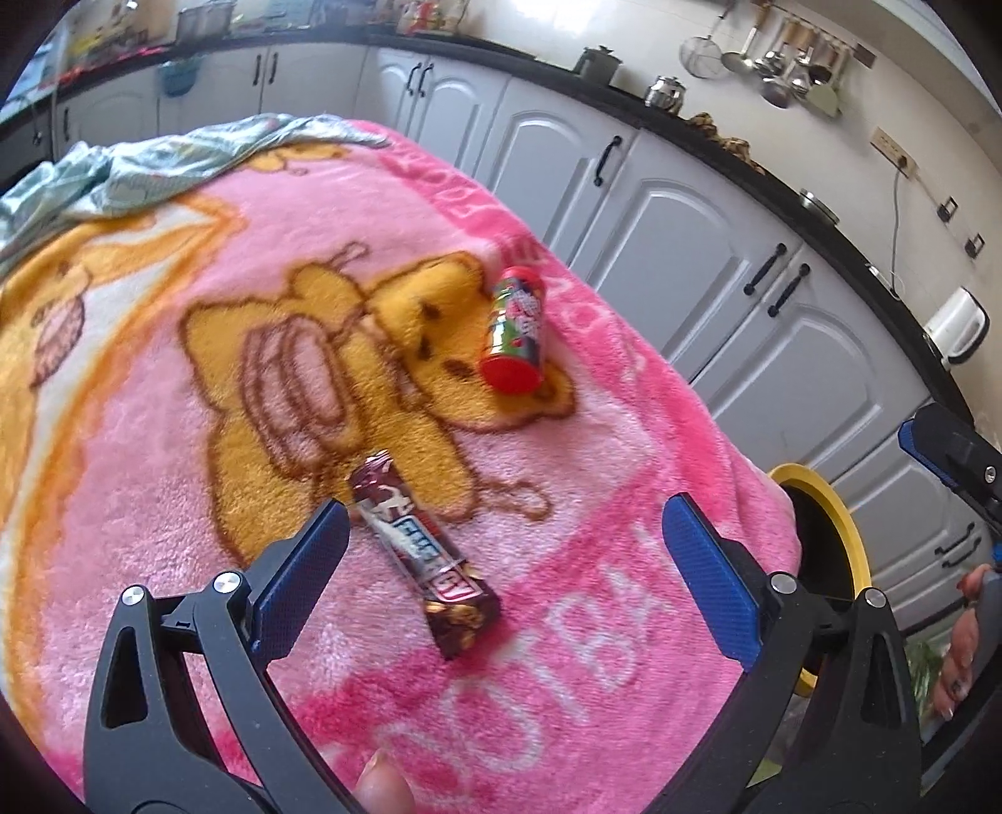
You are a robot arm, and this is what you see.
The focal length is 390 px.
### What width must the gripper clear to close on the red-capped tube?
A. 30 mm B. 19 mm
A.

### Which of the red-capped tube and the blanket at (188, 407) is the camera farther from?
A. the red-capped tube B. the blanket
A.

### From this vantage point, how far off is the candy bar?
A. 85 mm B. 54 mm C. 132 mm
C.

